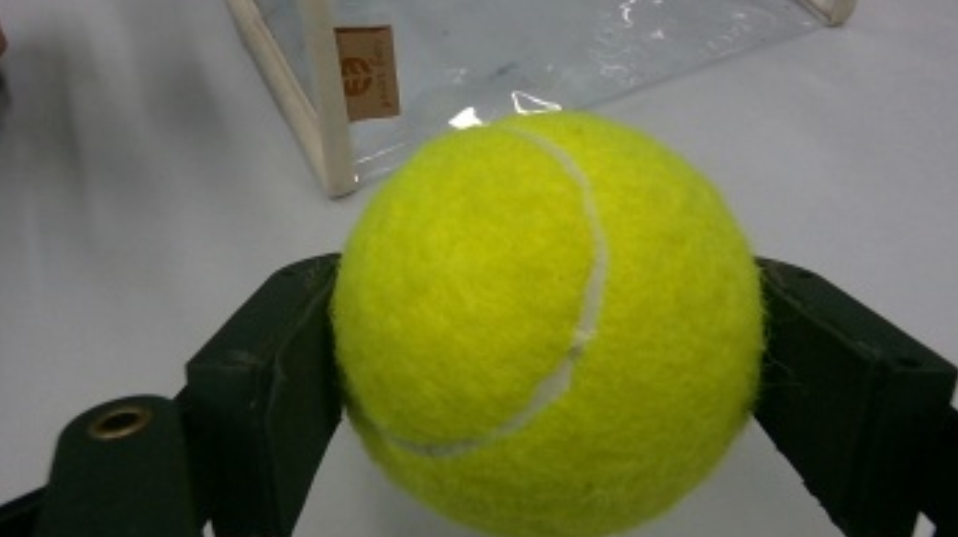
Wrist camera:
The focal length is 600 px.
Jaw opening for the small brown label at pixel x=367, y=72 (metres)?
Just about 0.017 m.
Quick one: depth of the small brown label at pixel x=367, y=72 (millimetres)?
Maybe 190 mm.
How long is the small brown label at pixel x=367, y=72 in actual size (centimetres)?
Roughly 2.8 cm.
